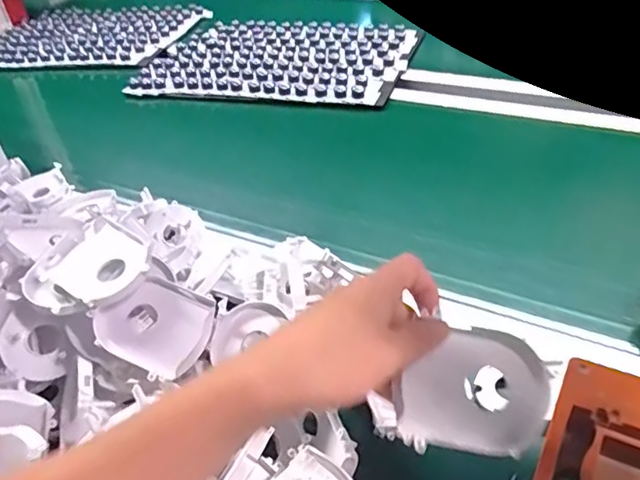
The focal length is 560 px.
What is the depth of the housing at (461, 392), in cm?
32.1
